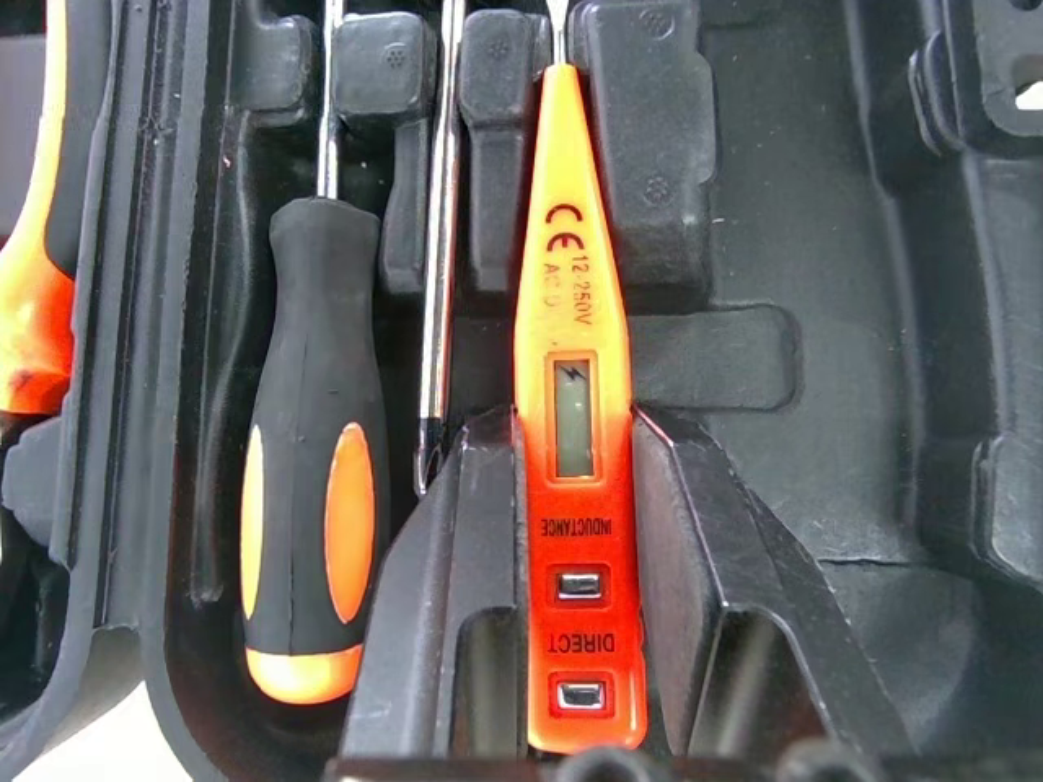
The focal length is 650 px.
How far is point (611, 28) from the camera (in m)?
0.11
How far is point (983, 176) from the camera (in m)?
0.10
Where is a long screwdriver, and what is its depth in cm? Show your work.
Pixel: (571, 326)
Opposite edges: (516, 378), (630, 373)
Span in pixels = √((630 − 516)² + (378 − 373)²) = 114 px
Physical span ≈ 1.6 cm
Distance from the camera = focal length × physical span / span in pixels = 650 × 1.6 / 114 = 9.1 cm
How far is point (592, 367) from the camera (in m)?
0.09
